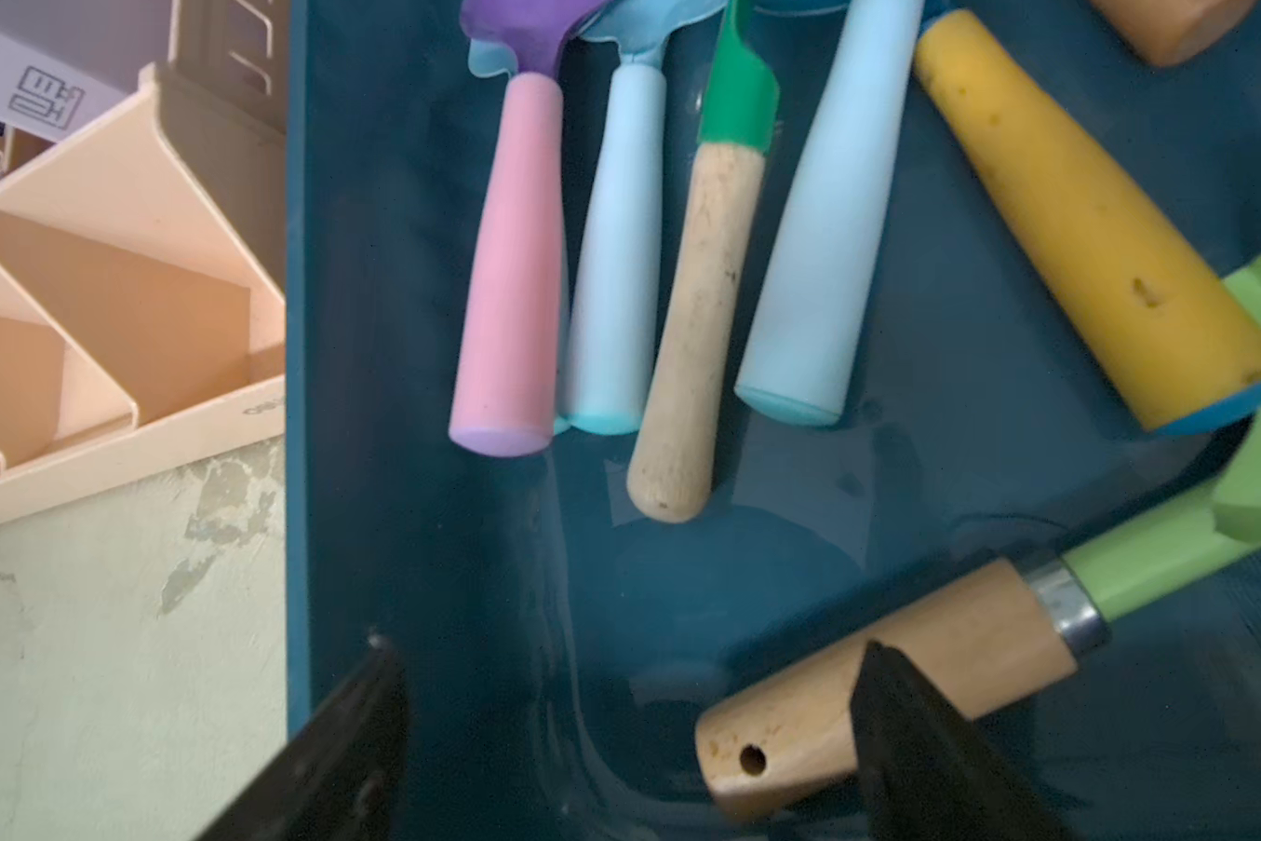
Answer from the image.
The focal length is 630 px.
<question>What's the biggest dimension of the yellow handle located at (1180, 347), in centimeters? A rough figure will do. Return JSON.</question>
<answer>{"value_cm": 10}</answer>
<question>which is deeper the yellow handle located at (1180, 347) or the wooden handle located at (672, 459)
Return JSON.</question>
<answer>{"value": "wooden handle"}</answer>
